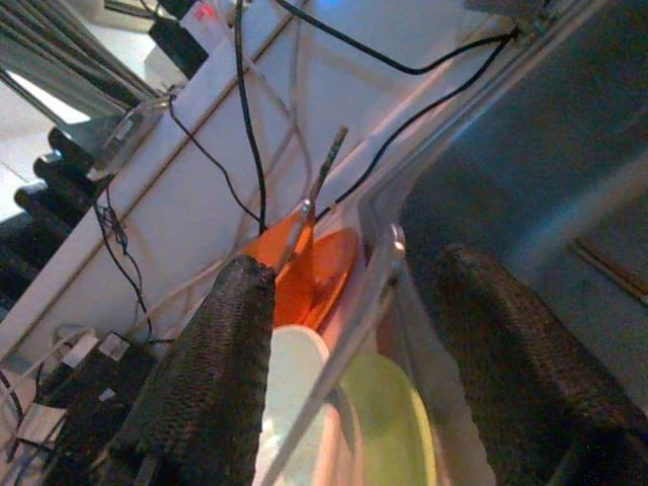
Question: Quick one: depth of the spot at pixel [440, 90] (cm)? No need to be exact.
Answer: 47 cm.

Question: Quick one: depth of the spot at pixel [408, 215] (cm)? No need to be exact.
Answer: 39 cm.

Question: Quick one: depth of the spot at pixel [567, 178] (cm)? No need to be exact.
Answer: 42 cm.

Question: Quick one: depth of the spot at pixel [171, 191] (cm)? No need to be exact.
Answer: 54 cm.

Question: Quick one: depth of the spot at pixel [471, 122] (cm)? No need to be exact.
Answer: 41 cm.

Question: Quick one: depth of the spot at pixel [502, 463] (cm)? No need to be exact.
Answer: 7 cm.

